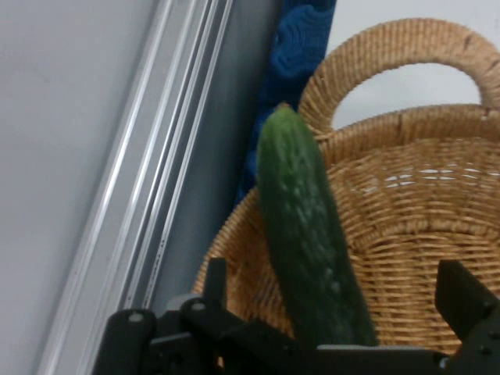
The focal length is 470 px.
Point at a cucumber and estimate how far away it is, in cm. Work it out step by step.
Position in the image: (326, 308)
Edge pixels: (268, 244), (339, 222)
Apparent size = √((339 − 268)² + (244 − 222)²) = 74 px
Real size ≈ 3.6 cm
Depth = focal length × real size / apparent size = 470 × 3.6 / 74 = 22.9 cm
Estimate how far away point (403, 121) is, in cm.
25.0
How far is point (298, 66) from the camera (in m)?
0.63
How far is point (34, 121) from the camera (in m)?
0.40
